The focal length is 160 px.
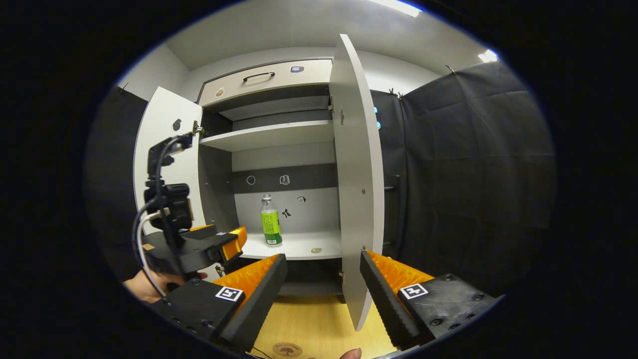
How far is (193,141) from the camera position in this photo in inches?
15.06

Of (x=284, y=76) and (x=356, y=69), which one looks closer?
(x=356, y=69)

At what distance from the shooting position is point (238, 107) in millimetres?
507

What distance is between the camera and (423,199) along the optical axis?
0.93 m

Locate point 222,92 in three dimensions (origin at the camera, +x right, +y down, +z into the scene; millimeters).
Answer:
(-341, -359, 394)

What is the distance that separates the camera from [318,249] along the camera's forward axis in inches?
20.59

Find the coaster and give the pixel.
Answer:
(287,350)

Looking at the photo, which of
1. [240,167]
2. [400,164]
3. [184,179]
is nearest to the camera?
[184,179]

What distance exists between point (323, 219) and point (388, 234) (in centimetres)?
61.7

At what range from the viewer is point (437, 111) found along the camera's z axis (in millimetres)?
724

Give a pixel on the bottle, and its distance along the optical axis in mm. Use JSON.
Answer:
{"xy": [270, 222], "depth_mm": 514}

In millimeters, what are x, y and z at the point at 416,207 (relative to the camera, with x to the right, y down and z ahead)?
(700, 198, 988)

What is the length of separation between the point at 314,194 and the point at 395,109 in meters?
0.98

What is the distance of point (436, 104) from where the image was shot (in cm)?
71.3

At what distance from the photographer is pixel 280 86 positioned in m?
0.41

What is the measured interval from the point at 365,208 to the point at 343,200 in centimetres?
15.9

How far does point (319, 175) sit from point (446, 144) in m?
0.81

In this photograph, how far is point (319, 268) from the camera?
2.228 feet
